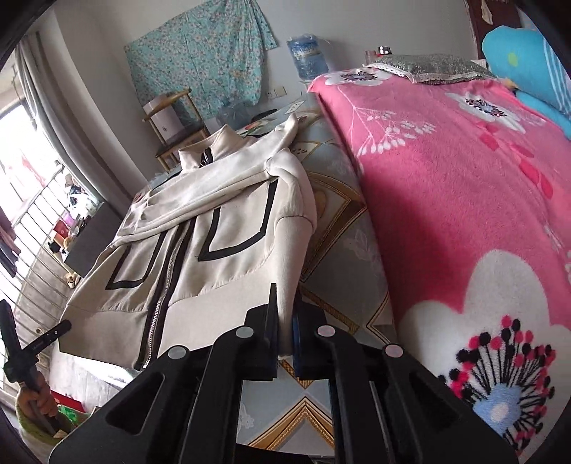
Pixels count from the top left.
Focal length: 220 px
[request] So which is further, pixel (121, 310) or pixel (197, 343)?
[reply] pixel (121, 310)
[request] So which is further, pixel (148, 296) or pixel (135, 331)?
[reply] pixel (148, 296)
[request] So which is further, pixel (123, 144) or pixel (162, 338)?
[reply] pixel (123, 144)
